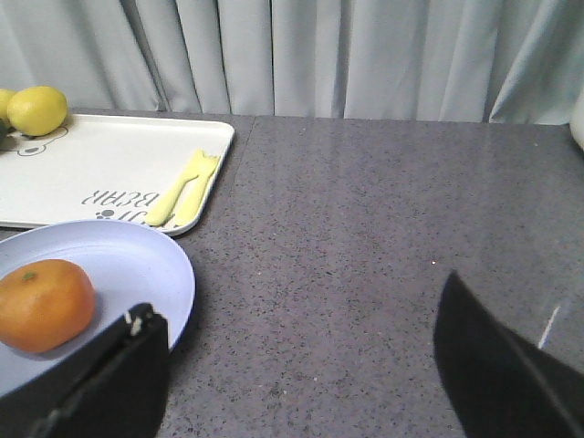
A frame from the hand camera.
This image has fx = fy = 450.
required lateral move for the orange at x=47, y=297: Left
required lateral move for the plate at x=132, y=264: Left
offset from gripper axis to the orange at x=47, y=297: Left 182mm / down 108mm
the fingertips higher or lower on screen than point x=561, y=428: Higher
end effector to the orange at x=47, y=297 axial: 191mm
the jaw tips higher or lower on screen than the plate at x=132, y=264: Lower
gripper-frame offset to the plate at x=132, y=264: Left 156mm / down 132mm / forward 290mm
